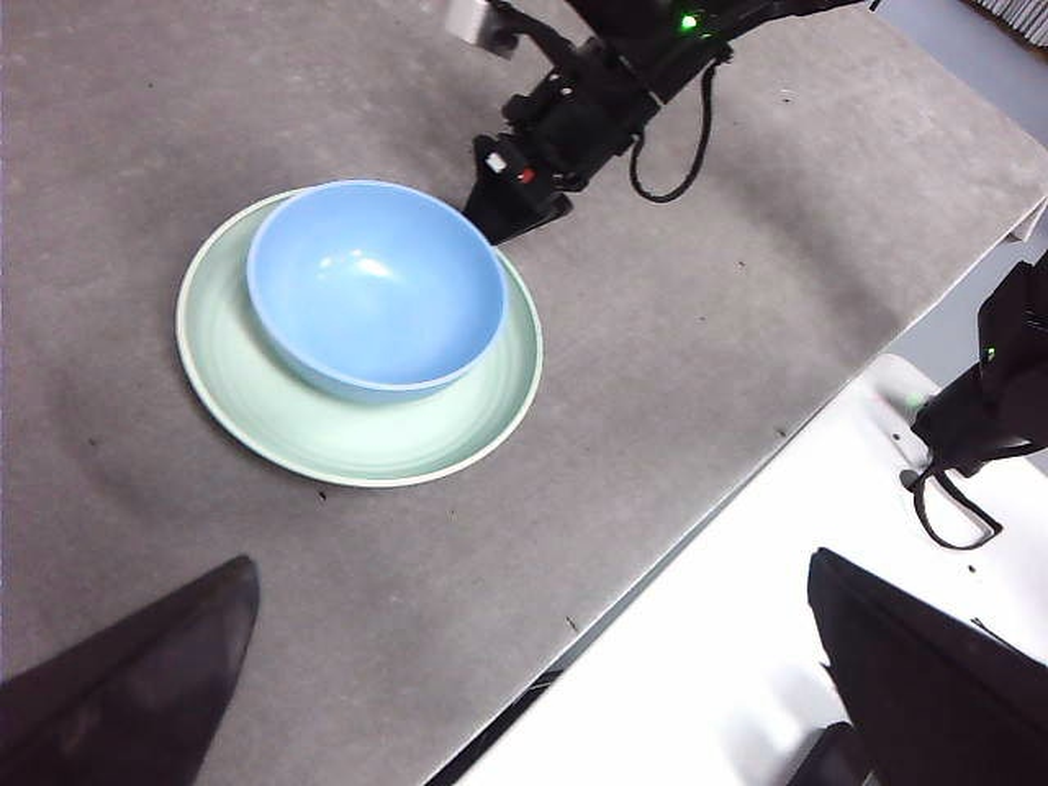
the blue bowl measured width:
14.6cm
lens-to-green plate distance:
43.7cm
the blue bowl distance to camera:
49.2cm
